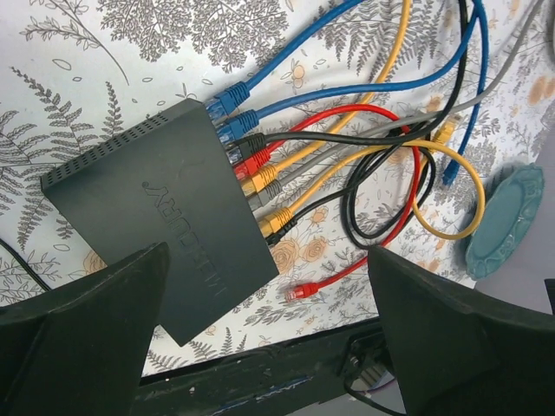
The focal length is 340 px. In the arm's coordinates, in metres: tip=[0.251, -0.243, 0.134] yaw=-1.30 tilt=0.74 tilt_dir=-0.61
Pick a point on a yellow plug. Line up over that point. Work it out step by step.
Yellow plug: at (272, 223)
Going straight down, the gripper lands at: (188, 190)
Offset right in the picture ≈ 0.070 m
Offset up in the picture ≈ -0.046 m
Picture right, in the arm's axes = (cos(yaw), sin(yaw)) = (cos(-1.30), sin(-1.30)) = (0.267, -0.964)
Picture up, in the arm's axes = (-sin(yaw), cos(yaw)) = (0.964, 0.267)
Move = offset right × picture right + offset up × picture up = 0.070 × (0.267, -0.964) + (-0.046) × (0.964, 0.267) = (-0.026, -0.080) m
Target = tip + move = (0.251, -0.243) + (-0.026, -0.080) = (0.225, -0.323) m
Distance to move = √((-0.026)² + (-0.080)²) = 0.084 m
Lined up already (within 0.02 m)? 0.084 ≥ 0.02, so no
